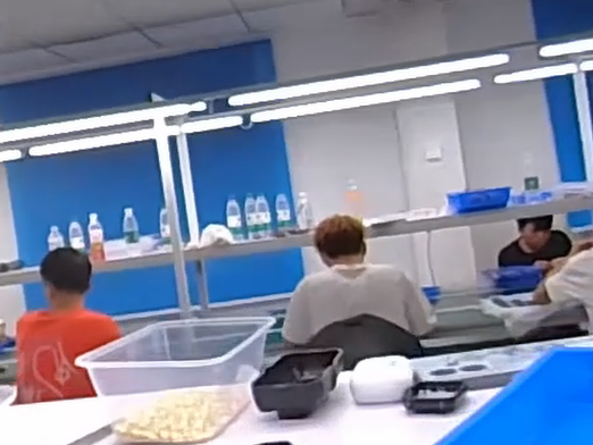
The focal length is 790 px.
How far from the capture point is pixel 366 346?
96.6cm

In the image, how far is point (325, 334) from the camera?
100.7 cm

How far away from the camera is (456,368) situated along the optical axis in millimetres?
601

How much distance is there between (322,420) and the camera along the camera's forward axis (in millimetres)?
548

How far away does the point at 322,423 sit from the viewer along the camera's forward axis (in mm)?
541

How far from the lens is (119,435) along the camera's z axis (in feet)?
1.739

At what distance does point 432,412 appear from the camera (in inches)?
20.54

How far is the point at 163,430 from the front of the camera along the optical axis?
53.1 centimetres

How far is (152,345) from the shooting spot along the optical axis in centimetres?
65.2
